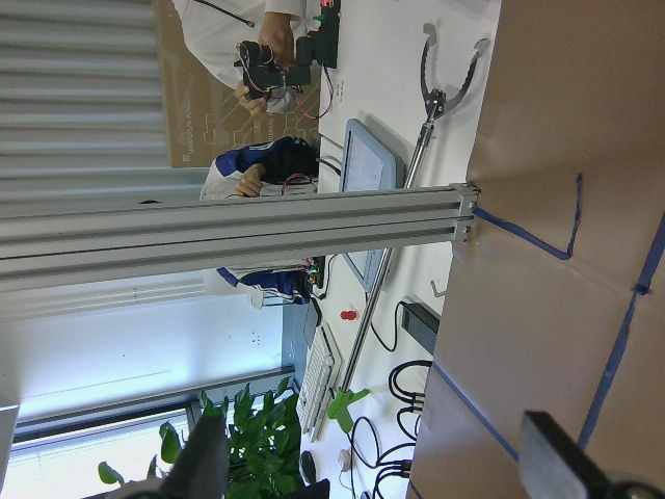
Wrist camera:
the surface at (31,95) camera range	279.1 cm
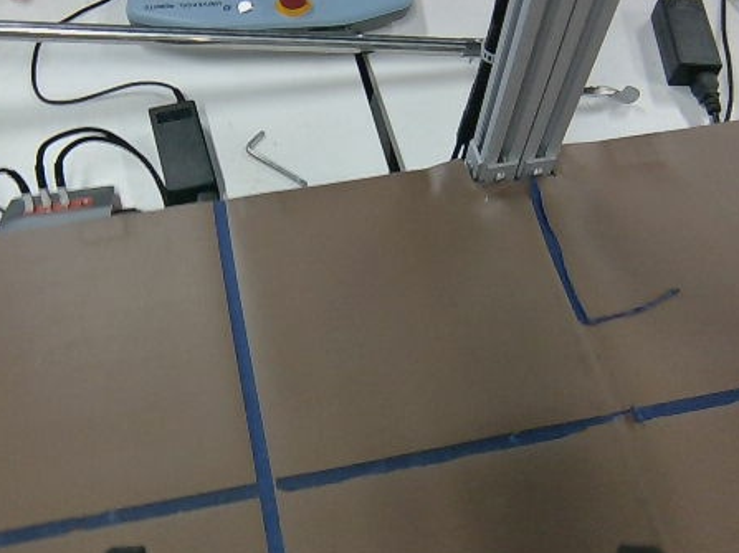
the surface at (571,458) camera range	51.2 cm
